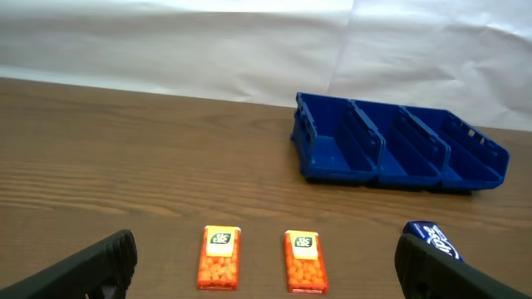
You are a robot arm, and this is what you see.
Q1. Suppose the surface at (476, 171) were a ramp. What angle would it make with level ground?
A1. 90 deg

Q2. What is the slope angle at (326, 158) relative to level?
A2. 1 deg

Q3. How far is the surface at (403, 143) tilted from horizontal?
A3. 89 deg

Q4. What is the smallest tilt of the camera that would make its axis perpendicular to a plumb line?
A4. 32 deg

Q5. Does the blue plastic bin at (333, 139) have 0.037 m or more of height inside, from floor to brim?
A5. Yep

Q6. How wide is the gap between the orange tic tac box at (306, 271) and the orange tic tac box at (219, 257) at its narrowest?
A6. 0.047 m

